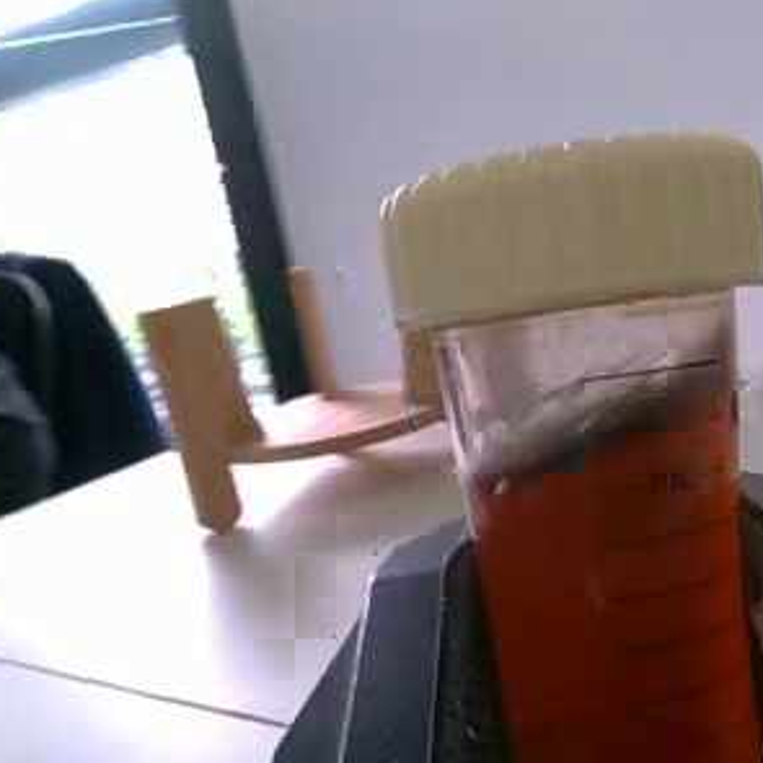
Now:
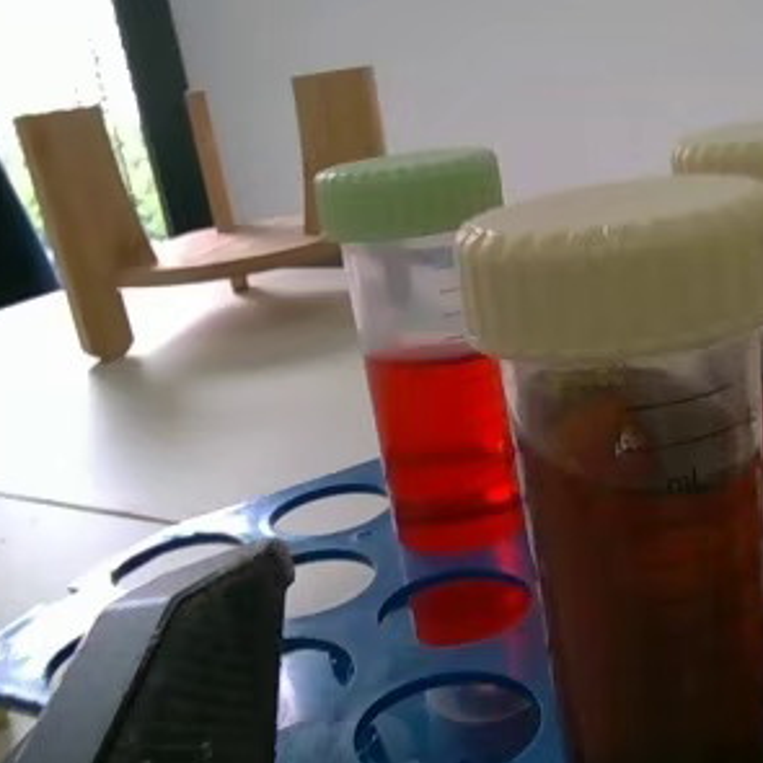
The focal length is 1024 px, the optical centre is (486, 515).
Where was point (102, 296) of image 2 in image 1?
[214, 471]
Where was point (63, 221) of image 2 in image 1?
[180, 403]
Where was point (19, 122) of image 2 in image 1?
[142, 318]
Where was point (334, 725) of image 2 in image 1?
out of view
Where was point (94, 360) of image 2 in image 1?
[207, 533]
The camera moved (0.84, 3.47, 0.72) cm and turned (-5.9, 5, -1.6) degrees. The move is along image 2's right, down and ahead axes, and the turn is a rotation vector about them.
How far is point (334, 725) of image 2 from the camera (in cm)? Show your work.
Match in image 1: out of view, so can't triangulate
Estimated depth ≈ 15.7 cm
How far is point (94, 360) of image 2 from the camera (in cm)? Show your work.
Match in image 1: (207, 533)
Lens distortion: small
Without the rotation = (207, 533) rotated by (5.9, -5, 1.6) degrees = (108, 417)
Disparity in y = 417 − 360 = 57 px
Pixels from centre = 417 − 515 = -98 px
Depth = (focal length × move down − pixels from centre × move ahead) / disparity = (1024 × 3.47 − (-98) × 0.72) / 57 = (3553.28 − (-70.56)) / 57 = 3623.84 / 57 = 63.6 cm
